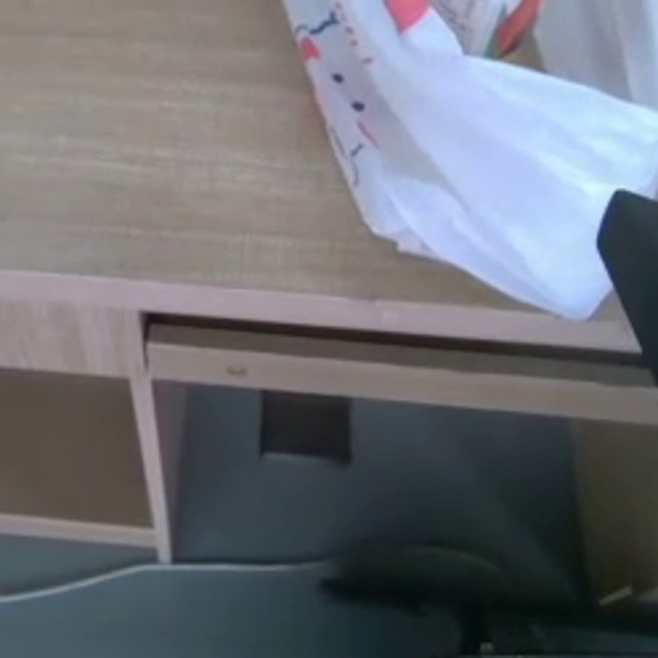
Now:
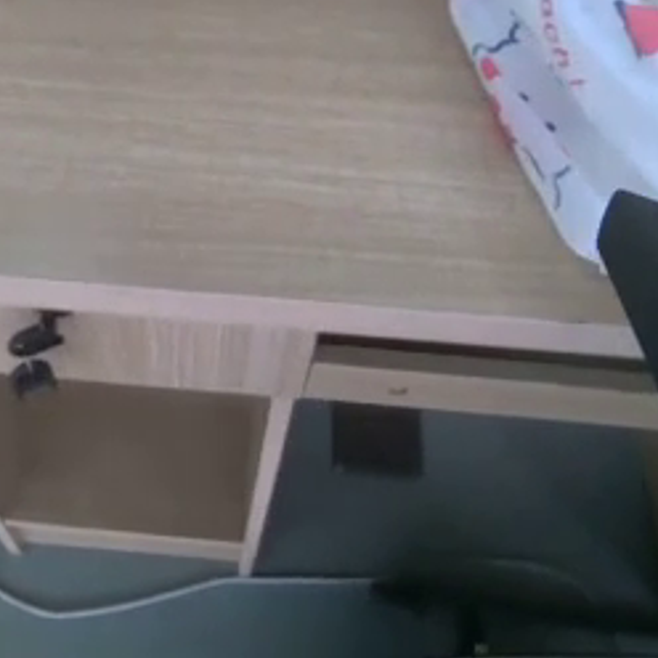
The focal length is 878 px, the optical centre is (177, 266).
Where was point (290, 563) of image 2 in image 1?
[213, 550]
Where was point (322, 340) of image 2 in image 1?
[147, 319]
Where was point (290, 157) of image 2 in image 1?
[108, 138]
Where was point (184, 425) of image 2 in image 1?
[104, 413]
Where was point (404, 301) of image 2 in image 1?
[199, 277]
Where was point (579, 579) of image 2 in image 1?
[500, 566]
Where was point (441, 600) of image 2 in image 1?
[362, 587]
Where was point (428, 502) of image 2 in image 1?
[353, 490]
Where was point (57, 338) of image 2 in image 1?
out of view
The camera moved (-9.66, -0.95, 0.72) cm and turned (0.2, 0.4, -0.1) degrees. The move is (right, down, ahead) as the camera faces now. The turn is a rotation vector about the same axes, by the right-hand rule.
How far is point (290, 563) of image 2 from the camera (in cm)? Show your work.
Same point in image 1: (213, 550)
Lens distortion: small
Corrected for the turn = (213, 550) rotated by (-0.2, -0.4, 0.1) degrees = (206, 553)
Disparity in x = 206 - 290 = -84 px
Pixels from centre = 206 - 177 = 29 px
Depth = (focal length * move right - pixels from centre * move ahead) / disparity = (878 * (-9.66) - 29 * 0.72) / (-84) = (-8481.48 - 20.88) / (-84) = -8502.36 / (-84) = 101.2 cm
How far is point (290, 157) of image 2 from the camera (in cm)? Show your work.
Same point in image 1: (108, 138)
Lens distortion: small
Corrected for the turn = (108, 138) rotated by (-0.2, -0.4, 0.1) degrees = (102, 141)
Disparity in x = 102 - 290 = -188 px
Pixels from centre = 102 - 177 = -75 px
Depth = (focal length * move right - pixels from centre * move ahead) / disparity = (878 * (-9.66) - (-75) * 0.72) / (-188) = (-8481.48 - (-54)) / (-188) = -8427.48 / (-188) = 44.8 cm
